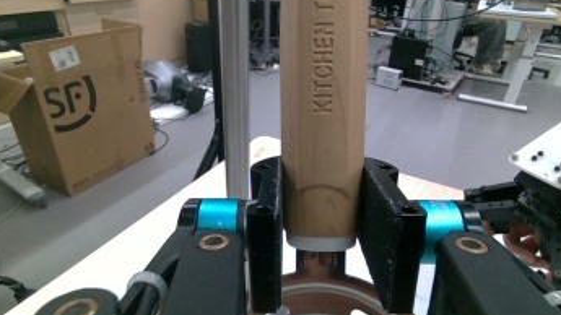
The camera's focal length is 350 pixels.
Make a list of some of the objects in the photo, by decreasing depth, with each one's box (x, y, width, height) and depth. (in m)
- black computer case: [389, 36, 42, 45]; 3.054 m
- wooden drawer cabinet: [65, 0, 73, 36]; 2.361 m

